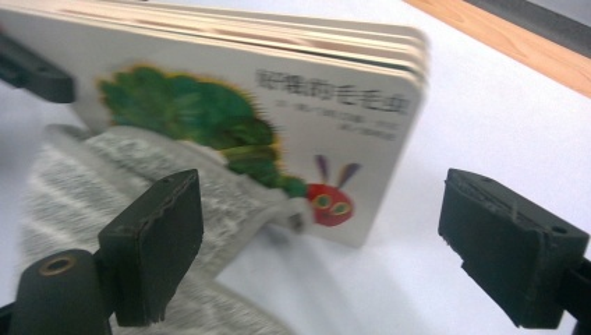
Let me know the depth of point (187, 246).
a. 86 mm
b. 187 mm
a
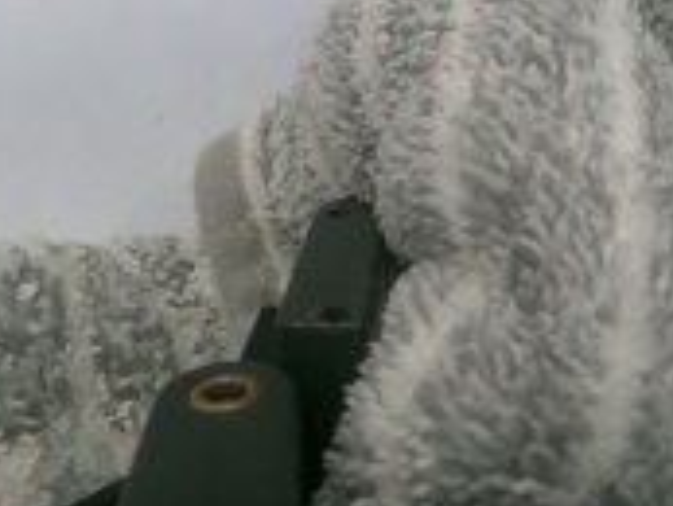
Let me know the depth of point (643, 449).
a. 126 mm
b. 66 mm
b
